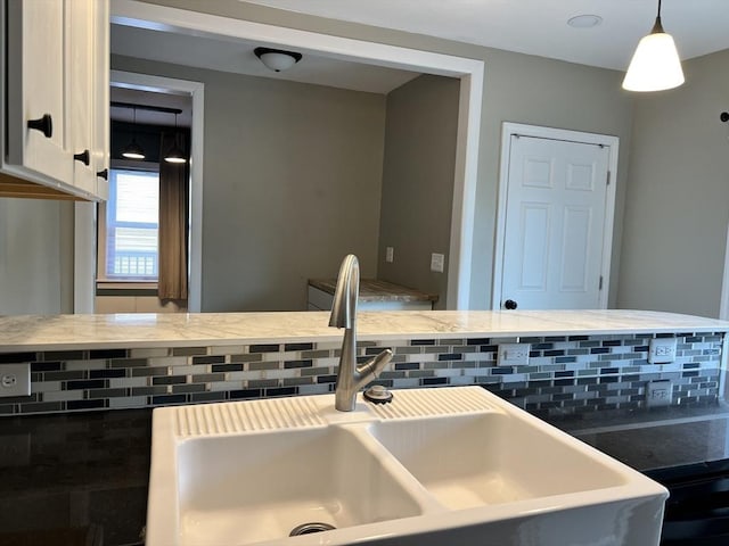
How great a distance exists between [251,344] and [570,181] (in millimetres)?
2861

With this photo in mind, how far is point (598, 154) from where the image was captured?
3.60 meters

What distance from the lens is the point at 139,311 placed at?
21.3 feet

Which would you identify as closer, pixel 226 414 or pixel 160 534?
pixel 160 534

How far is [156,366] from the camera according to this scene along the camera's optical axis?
4.21 ft

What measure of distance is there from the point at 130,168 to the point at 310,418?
6182 mm

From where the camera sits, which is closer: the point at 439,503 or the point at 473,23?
the point at 439,503

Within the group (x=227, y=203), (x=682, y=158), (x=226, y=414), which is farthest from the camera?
(x=227, y=203)

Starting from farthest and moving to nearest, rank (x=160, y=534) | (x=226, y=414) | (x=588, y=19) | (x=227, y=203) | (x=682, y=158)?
(x=227, y=203), (x=682, y=158), (x=588, y=19), (x=226, y=414), (x=160, y=534)

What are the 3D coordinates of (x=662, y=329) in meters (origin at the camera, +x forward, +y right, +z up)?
(1.77, 0.99, -0.19)

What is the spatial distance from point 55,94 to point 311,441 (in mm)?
804

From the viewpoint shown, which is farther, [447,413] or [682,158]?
[682,158]

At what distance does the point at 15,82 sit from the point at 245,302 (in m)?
3.41

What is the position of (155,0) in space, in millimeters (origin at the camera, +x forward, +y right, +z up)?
(2582, -1011, 1320)

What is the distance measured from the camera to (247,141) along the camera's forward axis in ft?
13.1

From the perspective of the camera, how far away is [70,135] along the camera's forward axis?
1071mm

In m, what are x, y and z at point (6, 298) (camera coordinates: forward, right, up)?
(2.00, -1.34, -0.10)

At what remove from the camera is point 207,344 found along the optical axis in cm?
130

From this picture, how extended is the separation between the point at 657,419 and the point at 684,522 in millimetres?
375

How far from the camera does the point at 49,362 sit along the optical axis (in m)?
1.21

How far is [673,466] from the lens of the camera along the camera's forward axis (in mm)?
1102

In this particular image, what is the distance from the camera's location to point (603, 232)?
3674 millimetres

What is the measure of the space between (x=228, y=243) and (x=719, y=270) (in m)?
3.17
